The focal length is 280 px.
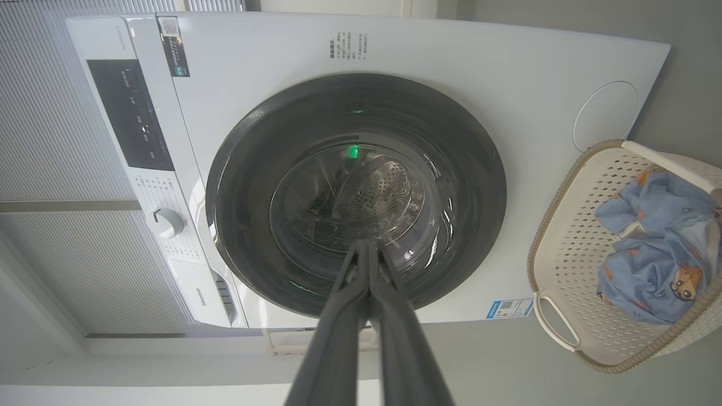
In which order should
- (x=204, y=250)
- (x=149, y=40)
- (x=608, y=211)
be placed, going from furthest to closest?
(x=204, y=250)
(x=608, y=211)
(x=149, y=40)

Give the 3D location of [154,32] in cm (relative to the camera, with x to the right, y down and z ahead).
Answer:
(-24.8, -20.8, 32.6)

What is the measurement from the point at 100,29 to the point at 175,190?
8.97 inches

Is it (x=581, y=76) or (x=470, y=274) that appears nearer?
(x=581, y=76)

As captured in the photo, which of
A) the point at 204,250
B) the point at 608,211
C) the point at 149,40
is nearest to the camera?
the point at 149,40

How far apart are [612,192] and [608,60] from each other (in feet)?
0.63

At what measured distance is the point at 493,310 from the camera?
63.6 cm

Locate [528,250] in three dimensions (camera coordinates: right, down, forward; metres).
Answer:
(0.333, 0.092, 0.542)

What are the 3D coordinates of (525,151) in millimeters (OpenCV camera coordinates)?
(261, -81, 430)

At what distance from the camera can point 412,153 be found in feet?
1.35

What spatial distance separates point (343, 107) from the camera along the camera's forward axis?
1.150 ft

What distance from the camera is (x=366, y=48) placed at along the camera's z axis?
34.6cm

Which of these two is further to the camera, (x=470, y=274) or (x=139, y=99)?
(x=470, y=274)

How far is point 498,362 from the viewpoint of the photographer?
82.1 cm

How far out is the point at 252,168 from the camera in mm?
398

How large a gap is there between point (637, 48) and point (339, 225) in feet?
1.72

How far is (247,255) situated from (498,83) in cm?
47.4

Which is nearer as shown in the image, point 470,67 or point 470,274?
point 470,67

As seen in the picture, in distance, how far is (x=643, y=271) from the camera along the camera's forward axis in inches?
12.83

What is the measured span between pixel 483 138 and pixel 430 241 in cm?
21.6

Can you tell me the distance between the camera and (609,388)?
0.46m

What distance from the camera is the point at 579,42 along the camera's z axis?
352mm

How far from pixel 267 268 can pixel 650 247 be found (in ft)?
1.84
